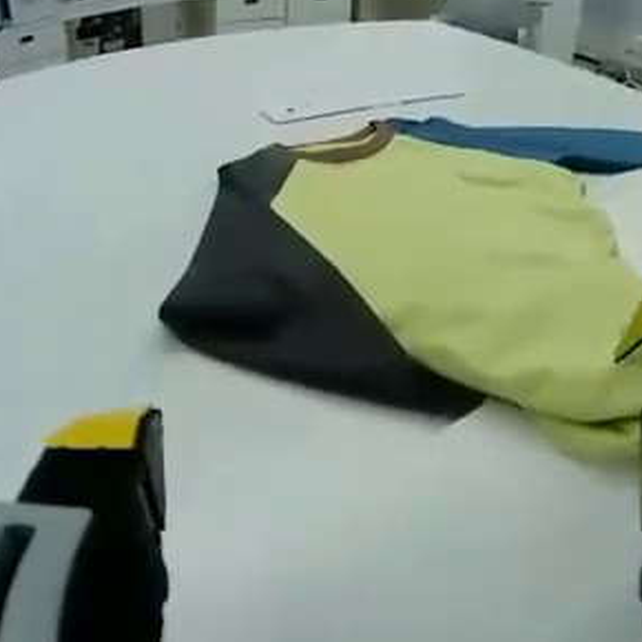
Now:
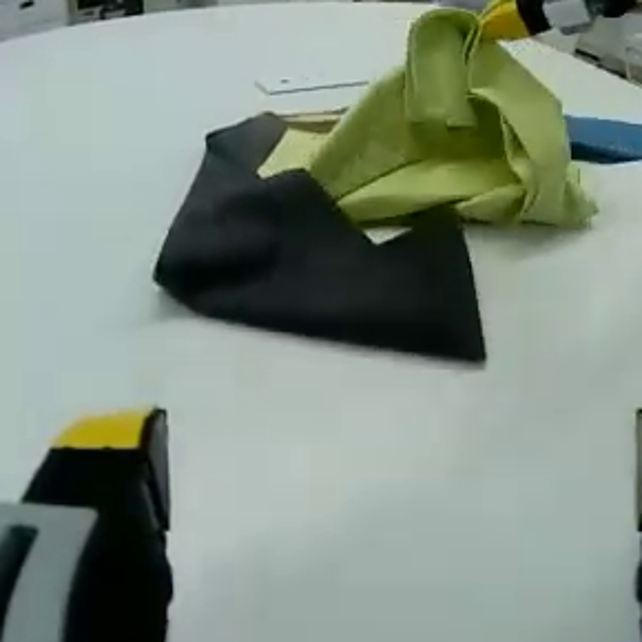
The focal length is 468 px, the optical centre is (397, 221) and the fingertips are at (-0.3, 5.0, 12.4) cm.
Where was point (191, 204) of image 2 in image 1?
[205, 242]
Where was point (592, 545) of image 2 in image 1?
[598, 558]
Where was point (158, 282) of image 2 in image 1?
[164, 322]
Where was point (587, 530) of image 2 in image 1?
[594, 544]
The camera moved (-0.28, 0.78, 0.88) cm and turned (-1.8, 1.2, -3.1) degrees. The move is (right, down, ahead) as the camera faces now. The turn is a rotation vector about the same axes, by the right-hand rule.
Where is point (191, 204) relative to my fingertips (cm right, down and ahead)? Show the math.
Match in image 1: (205, 242)
Lens distortion: too large to triangulate
Depth ≈ 28.1 cm
Right of the camera ≈ -13.2 cm
Down from the camera ≈ -1.1 cm
From the fingertips = (right, down, depth) - fingertips = (-13.2, -1.1, 28.1) - (-0.3, 5.0, 12.4) = (-12.9, -6.1, 15.7) cm
Would closing now pinch that exact spot? no
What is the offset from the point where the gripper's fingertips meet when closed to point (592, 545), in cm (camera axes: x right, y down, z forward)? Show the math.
Match in image 1: (598, 558)
Lens distortion: too large to triangulate
Depth ≈ 15.0 cm
Right of the camera ≈ 8.3 cm
Down from the camera ≈ 13.7 cm
From the fingertips = (right, down, depth) - fingertips = (8.3, 13.7, 15.0) - (-0.3, 5.0, 12.4) = (8.6, 8.7, 2.6) cm
Would closing now pinch that exact spot? no
